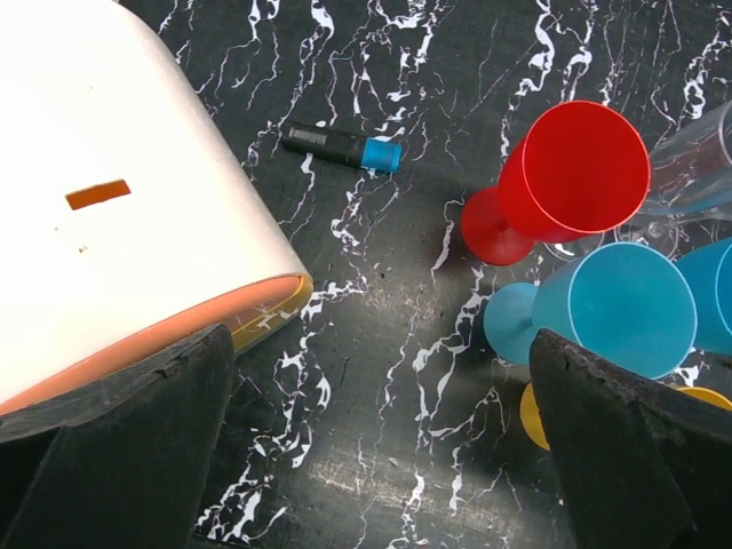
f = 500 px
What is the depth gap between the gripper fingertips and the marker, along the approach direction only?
The marker: 288 mm.
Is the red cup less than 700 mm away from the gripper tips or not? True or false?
True.
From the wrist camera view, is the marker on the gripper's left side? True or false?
True.
